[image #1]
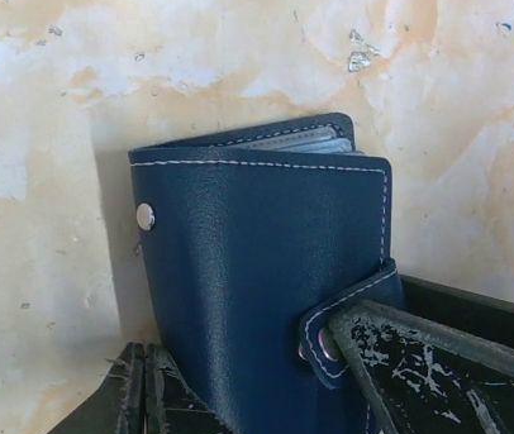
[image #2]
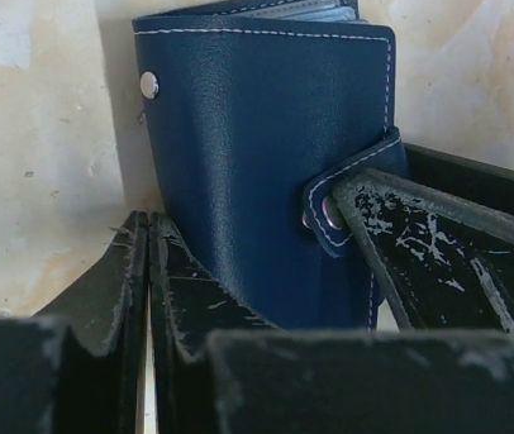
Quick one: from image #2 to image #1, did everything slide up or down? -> Down.
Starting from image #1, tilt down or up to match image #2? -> Down.
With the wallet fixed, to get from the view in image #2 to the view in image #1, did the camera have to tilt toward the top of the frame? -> Yes.
